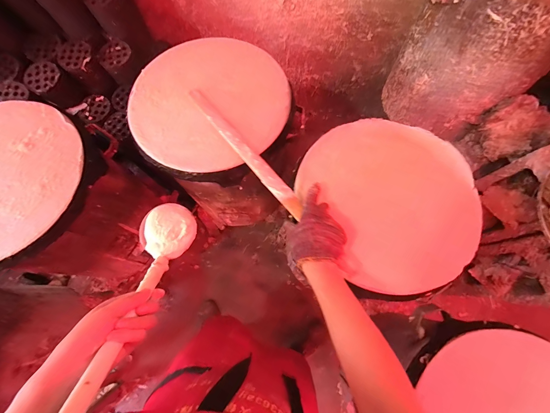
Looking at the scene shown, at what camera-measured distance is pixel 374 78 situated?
1.184 m

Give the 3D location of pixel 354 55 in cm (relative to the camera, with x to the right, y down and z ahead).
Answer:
(32.2, -61.1, 108.9)

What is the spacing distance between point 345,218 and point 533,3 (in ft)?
1.839

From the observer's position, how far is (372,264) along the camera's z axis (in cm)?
51.8

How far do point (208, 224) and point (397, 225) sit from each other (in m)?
0.811

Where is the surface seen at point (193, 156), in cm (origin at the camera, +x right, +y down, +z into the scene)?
(-17.6, -10.9, 58.0)

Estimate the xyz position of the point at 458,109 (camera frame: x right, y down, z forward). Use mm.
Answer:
(526, -276, 769)

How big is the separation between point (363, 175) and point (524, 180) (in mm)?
524

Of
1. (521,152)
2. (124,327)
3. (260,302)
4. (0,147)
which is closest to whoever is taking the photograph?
(124,327)

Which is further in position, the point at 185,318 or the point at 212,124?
the point at 185,318

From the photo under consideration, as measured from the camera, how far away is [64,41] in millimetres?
770

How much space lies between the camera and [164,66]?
665mm

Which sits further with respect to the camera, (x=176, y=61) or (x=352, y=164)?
(x=176, y=61)

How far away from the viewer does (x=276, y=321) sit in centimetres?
121.9

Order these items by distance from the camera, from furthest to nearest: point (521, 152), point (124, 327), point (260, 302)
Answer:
point (260, 302) > point (521, 152) > point (124, 327)

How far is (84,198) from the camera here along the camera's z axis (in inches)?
22.30

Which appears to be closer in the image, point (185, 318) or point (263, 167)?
point (263, 167)

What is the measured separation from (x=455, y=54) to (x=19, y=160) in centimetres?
103.2

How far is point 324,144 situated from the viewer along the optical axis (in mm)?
589

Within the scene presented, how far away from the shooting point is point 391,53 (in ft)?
3.491

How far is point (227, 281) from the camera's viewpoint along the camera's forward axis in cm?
130.8

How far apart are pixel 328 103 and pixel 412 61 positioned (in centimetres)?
58.6

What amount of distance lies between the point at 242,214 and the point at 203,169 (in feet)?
1.057
